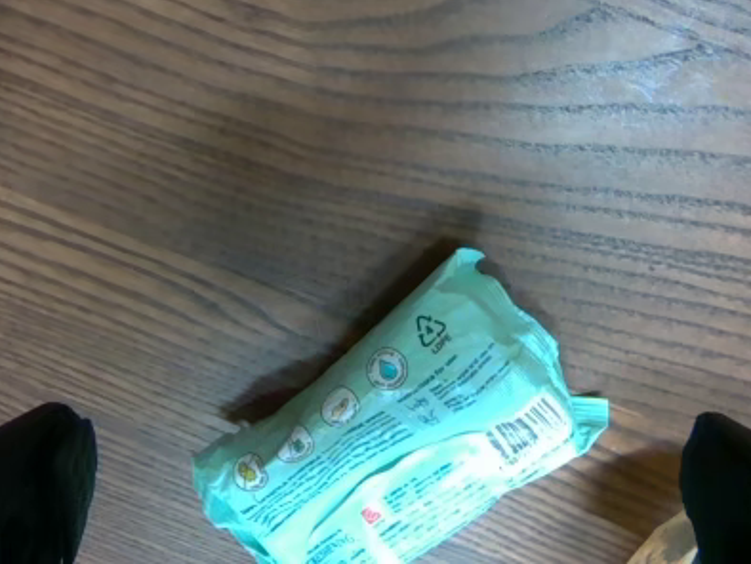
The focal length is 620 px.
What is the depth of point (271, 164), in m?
0.208
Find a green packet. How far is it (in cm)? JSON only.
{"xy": [439, 418], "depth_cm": 19.3}
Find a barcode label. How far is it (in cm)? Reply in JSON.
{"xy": [536, 431], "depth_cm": 19.7}
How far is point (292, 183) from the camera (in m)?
0.209
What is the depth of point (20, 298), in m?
0.228
